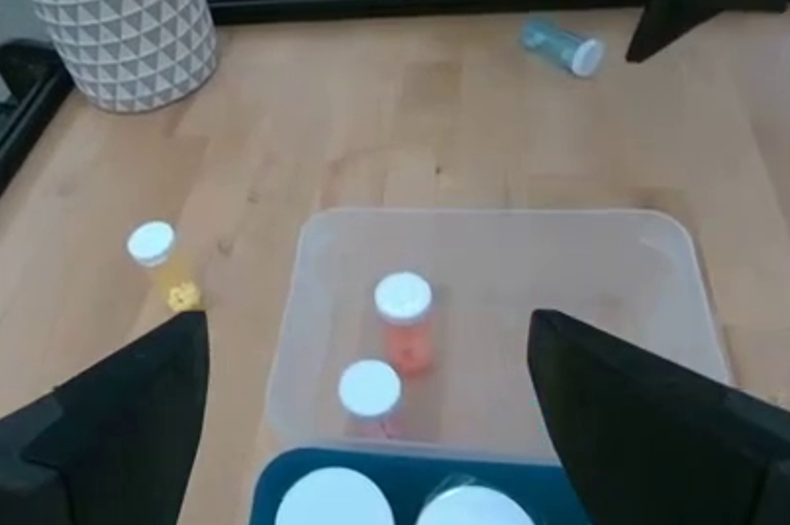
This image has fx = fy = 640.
Question: How far off is the pink-orange medicine bottle at (402, 290) from the hand's fingertips?
A: 7.5 in
B: 12.6 in
Answer: A

Question: How far must the end effector travel sideways and vertically to aim directly at the white cap at (334, 518)?
A: 0.1 in to the left; 4.9 in up
B: 0.1 in to the left; 4.9 in down
Answer: B

Question: Quick check: fingertips to the white cap at (334, 518), along the approach axis, how far?
A: 6.0 in
B: 3.4 in
Answer: B

